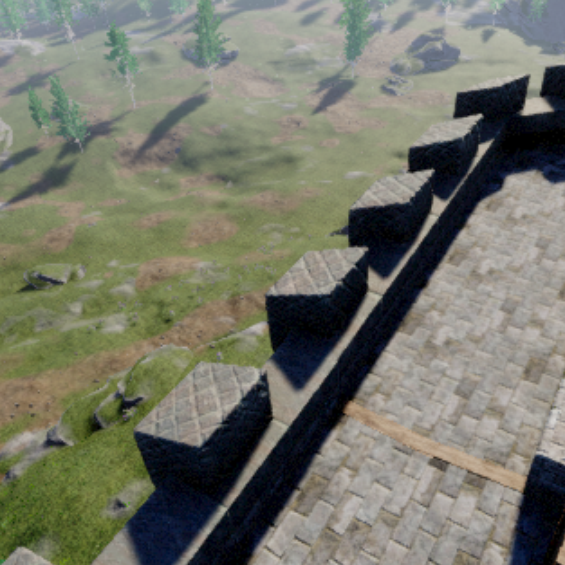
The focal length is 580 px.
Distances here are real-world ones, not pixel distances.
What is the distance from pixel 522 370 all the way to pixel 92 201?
68534 mm

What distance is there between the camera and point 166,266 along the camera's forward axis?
53597 millimetres

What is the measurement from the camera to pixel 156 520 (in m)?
7.15

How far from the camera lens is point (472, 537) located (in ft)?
25.0

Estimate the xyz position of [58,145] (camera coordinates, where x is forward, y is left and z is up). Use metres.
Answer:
(79.90, 30.07, 18.74)

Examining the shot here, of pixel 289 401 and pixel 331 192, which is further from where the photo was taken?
pixel 331 192

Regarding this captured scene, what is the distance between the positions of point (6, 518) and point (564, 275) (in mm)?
25912

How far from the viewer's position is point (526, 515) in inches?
306

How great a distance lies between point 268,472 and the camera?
7.82 m

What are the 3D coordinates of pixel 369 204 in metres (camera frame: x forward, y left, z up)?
(10.87, -1.67, 1.49)

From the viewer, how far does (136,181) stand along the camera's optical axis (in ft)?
252

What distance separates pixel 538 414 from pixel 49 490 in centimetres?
2442

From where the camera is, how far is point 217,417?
700cm

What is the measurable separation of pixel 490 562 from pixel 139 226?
6014 centimetres

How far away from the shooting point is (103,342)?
43016 mm

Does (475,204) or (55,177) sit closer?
(475,204)

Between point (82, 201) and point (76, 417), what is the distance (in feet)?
147

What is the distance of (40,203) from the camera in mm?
70338

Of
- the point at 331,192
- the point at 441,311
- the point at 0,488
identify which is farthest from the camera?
the point at 331,192

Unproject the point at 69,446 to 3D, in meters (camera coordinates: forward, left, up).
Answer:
(31.00, 10.85, -8.38)

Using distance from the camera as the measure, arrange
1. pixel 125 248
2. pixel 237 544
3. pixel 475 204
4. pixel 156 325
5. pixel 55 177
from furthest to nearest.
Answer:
1. pixel 55 177
2. pixel 125 248
3. pixel 156 325
4. pixel 475 204
5. pixel 237 544

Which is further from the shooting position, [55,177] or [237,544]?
[55,177]

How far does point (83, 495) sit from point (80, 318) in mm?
23926
